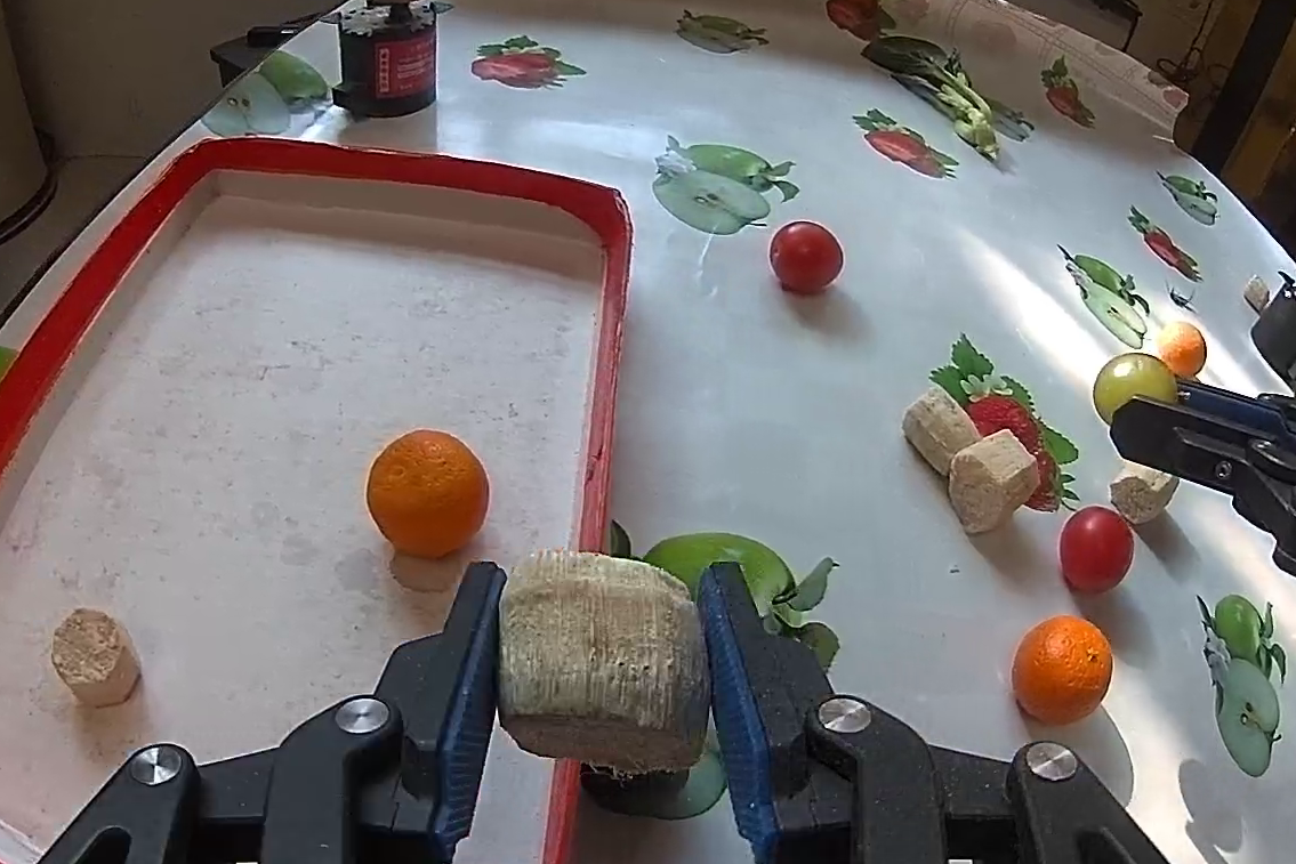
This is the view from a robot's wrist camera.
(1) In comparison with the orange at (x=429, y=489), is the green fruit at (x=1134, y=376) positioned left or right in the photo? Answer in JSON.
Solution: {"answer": "right"}
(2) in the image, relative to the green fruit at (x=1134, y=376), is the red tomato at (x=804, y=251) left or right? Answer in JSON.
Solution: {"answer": "left"}
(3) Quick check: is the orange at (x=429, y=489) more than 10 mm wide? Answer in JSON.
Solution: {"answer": true}
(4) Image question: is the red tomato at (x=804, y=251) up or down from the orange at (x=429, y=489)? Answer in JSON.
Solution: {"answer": "up"}
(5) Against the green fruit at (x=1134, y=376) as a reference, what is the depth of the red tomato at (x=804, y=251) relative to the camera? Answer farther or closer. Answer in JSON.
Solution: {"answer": "farther"}
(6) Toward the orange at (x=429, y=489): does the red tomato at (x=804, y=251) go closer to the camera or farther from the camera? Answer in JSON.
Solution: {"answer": "closer"}
